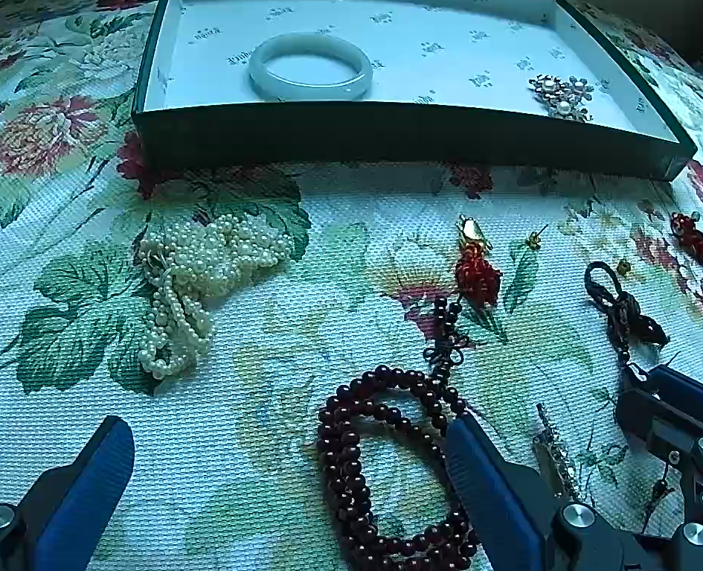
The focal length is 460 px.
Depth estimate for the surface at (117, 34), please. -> In camera coordinates, the surface at (117, 34) has a depth of 25.6 cm.
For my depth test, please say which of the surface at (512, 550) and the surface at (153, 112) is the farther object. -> Of the surface at (512, 550) and the surface at (153, 112), the camera is farther from the surface at (153, 112).
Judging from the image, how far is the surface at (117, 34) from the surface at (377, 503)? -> The actual distance between the surface at (117, 34) and the surface at (377, 503) is close to 32.3 cm.
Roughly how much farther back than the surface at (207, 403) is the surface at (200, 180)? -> The front-to-back separation from the surface at (207, 403) back to the surface at (200, 180) is 4.9 cm.
